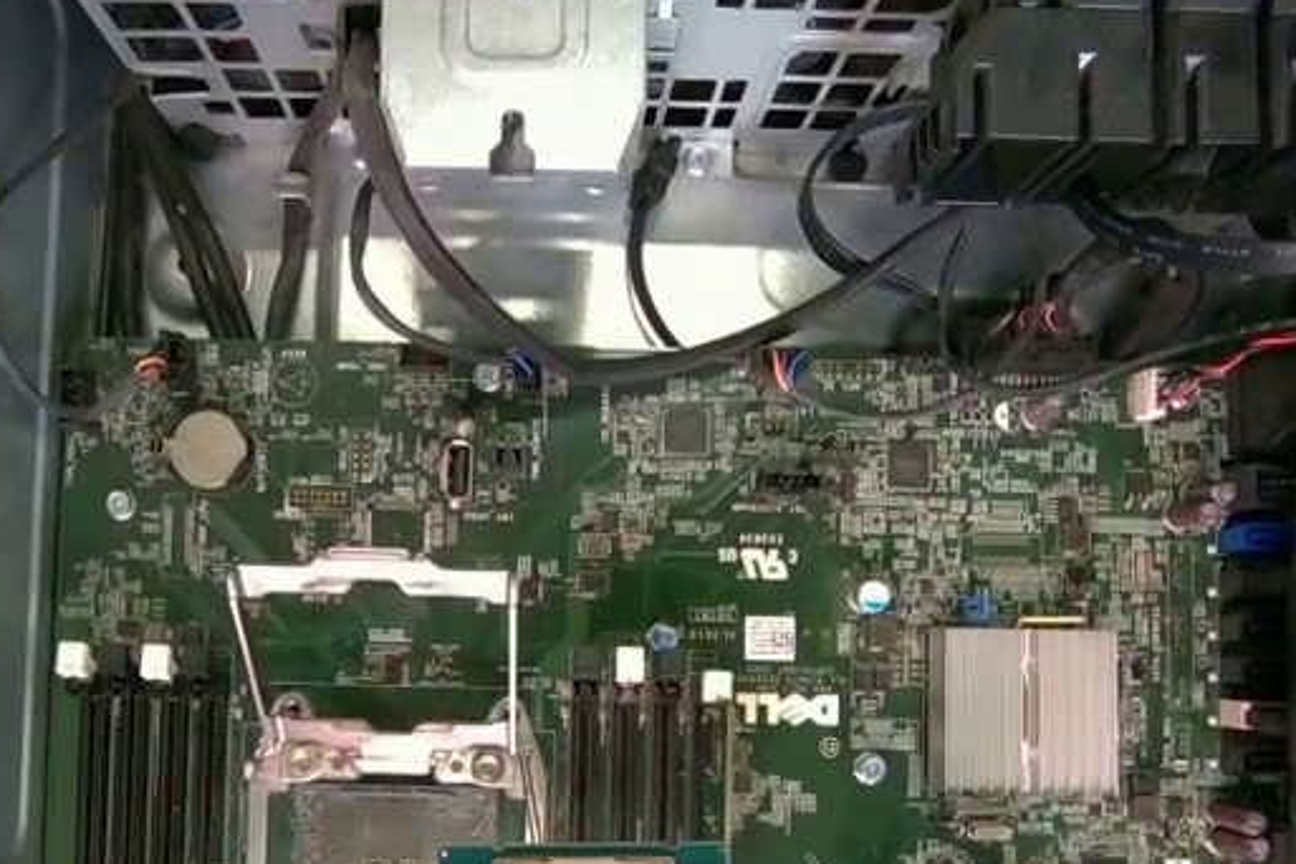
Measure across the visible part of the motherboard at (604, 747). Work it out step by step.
Real size ≈ 30.6 cm
Edge pixels: (51, 729), (1265, 770)
Apparent size = √((1265 − 51)² + (770 − 729)²) = 1215 px
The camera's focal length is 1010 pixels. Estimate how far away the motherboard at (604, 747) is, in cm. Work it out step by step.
Distance from the camera = focal length × real size ÷ apparent size = 1010 × 30.6 ÷ 1215 = 25.4 cm
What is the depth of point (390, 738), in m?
0.25
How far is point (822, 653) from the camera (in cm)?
25.8
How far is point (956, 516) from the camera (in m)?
0.26
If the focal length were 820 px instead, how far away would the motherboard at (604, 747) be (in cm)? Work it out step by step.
Distance from the camera = focal length × real size ÷ apparent size = 820 × 30.6 ÷ 1215 = 20.7 cm
